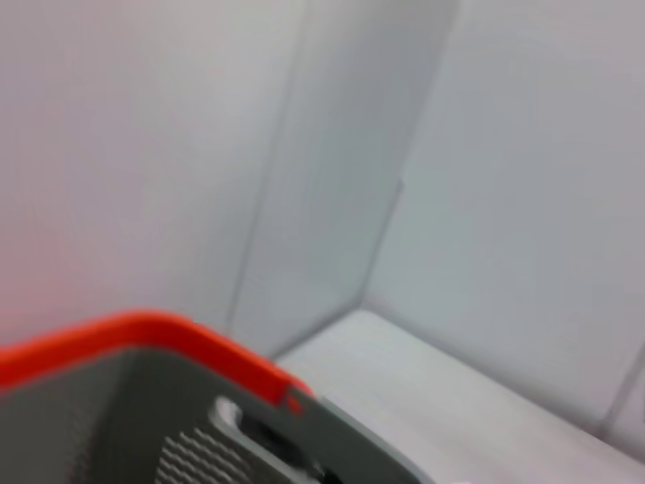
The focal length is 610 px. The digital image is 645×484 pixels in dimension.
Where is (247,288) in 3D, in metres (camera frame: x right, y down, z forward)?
(-0.070, 0.043, 0.623)

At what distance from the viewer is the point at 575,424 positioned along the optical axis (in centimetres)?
86.4

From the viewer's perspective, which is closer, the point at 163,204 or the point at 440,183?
the point at 163,204

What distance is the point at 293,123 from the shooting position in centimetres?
56.5

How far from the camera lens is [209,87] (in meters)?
0.445

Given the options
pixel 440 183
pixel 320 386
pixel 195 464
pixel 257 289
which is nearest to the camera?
pixel 195 464

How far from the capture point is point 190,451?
45.0 cm

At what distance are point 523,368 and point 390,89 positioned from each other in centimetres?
44.7

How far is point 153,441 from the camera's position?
0.455 metres

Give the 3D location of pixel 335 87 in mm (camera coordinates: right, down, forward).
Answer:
(19, -156, 602)

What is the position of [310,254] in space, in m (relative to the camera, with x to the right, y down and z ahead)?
(-0.006, 0.010, 0.721)

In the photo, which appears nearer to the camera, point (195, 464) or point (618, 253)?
point (195, 464)

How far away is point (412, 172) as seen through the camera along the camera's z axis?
885 millimetres

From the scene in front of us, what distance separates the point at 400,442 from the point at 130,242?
40.5cm

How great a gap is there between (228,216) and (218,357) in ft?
0.501

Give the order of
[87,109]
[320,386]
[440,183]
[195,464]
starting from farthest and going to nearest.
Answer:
1. [440,183]
2. [320,386]
3. [195,464]
4. [87,109]

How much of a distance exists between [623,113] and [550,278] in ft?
0.747

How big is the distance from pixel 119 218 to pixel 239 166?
129 mm

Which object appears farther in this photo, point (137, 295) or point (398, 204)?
point (398, 204)

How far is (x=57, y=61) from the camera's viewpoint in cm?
33.4

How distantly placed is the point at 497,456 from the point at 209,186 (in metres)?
0.474

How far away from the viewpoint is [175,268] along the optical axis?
0.506 m

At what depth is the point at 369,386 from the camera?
2.537 feet
